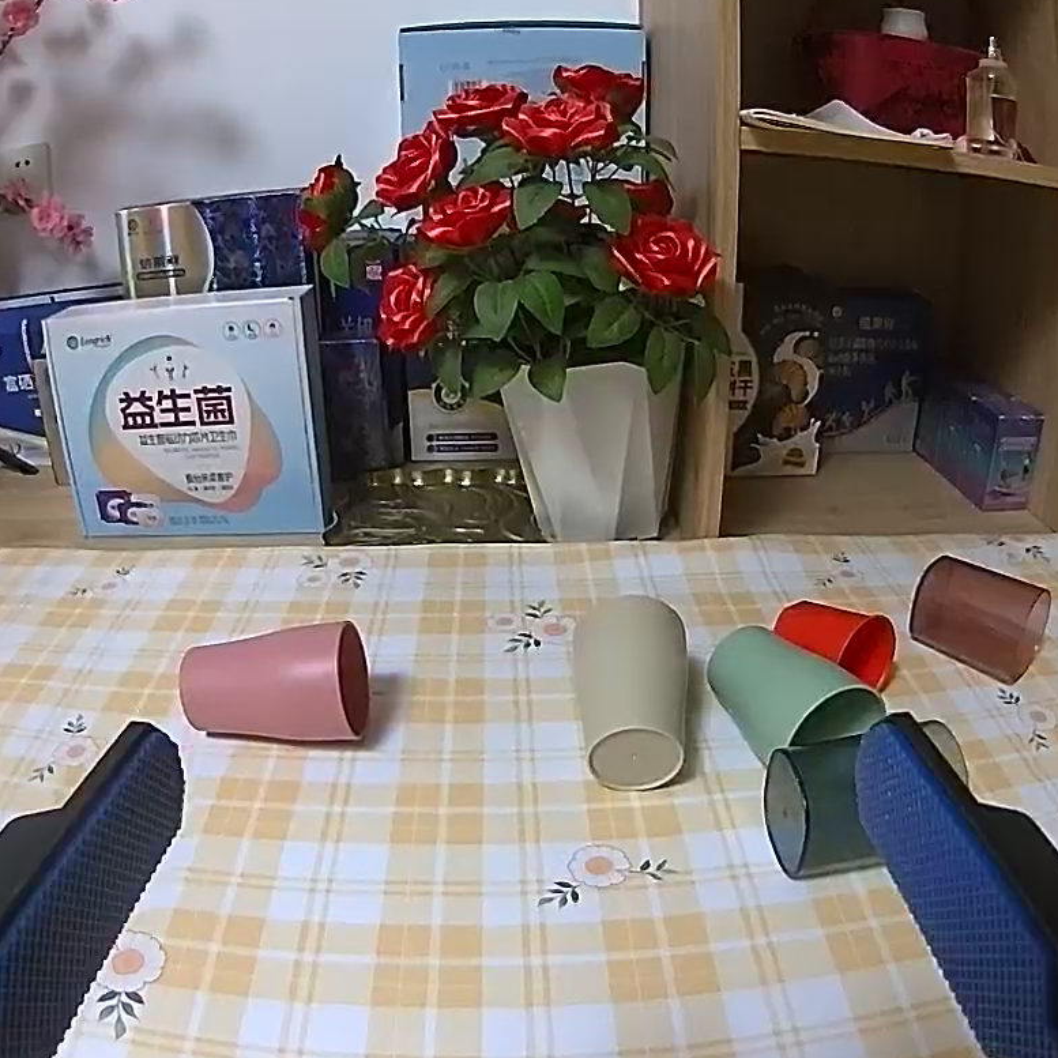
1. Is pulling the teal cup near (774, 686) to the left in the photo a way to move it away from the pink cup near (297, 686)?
No
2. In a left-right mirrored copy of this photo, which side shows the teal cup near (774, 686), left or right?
Left
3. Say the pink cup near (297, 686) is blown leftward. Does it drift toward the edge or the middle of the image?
The edge
